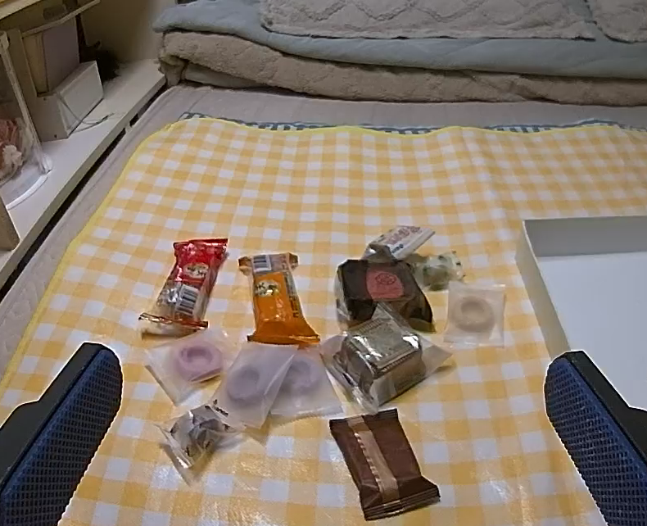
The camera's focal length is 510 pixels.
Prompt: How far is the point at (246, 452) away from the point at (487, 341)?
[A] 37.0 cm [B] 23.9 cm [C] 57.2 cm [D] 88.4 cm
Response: B

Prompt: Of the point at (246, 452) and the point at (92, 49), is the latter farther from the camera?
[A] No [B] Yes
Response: B

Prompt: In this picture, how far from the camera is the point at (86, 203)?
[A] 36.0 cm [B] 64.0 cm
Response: B

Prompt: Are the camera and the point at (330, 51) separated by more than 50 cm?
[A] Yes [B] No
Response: A

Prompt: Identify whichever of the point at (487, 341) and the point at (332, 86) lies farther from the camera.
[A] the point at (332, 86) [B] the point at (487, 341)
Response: A

